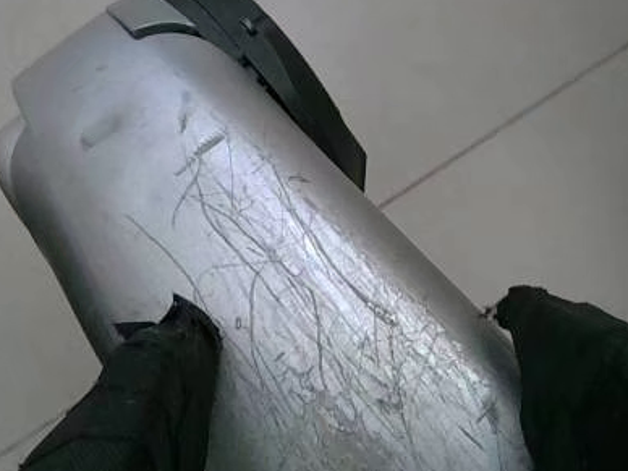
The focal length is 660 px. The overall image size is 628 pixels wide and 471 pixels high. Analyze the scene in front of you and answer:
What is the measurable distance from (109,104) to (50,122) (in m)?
0.02

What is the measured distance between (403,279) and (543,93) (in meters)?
0.43

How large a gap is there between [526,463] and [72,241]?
98mm

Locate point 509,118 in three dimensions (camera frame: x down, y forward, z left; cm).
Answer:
(-8.6, 49.2, -14.4)

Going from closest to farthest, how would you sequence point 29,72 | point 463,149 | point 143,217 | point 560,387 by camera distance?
point 560,387, point 143,217, point 29,72, point 463,149

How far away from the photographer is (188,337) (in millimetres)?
92

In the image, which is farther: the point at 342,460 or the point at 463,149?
the point at 463,149

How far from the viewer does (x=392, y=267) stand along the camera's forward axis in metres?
0.11

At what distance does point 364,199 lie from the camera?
0.13 m

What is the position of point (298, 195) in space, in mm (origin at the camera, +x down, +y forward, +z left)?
(-7, 124, 3)

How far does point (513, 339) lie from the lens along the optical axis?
0.301 ft

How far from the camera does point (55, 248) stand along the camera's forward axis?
14.4 centimetres

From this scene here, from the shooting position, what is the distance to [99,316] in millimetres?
129

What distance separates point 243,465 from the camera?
0.10m

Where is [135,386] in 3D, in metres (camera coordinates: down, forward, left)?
(0.018, 0.077, 0.021)

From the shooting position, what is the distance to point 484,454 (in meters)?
0.09

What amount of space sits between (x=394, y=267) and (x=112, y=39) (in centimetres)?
10.0

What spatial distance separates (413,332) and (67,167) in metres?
0.09

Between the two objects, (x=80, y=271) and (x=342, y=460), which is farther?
(x=80, y=271)

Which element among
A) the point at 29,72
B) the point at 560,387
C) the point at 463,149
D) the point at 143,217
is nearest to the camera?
the point at 560,387

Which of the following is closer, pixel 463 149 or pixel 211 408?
pixel 211 408

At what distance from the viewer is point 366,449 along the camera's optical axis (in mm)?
97
